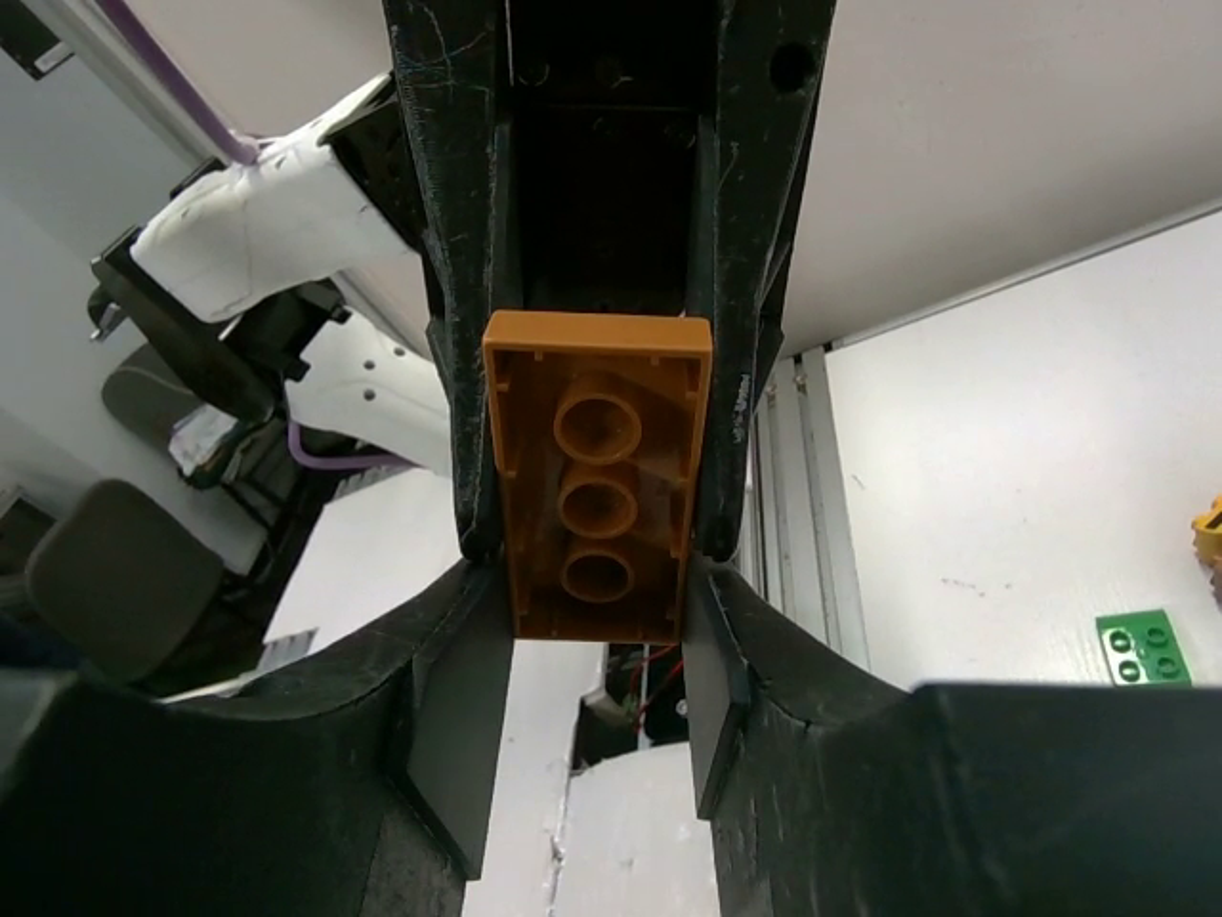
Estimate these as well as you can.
### Getting the brown lego near (596, 396) to the green brick near (1138, 640) means moving it which way on screen, right or left?
Right.

### If the robot picked up the brown lego near (596, 396), which way would it have to carry it in the image to reach the green brick near (1138, 640), down or up?
Down.

### Quick check: is the brown lego near (596, 396) more than 1.3cm wide? Write 1 for yes and 0 for no.
1

